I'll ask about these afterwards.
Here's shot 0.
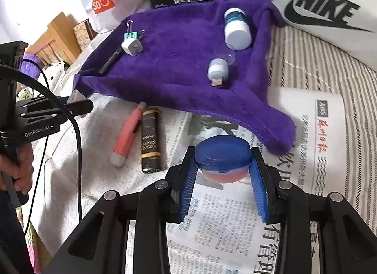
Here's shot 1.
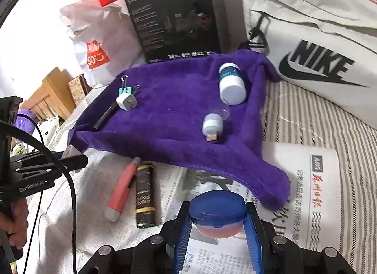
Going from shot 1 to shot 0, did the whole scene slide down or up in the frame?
up
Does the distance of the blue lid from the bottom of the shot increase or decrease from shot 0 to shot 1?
decrease
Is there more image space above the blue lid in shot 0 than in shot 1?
no
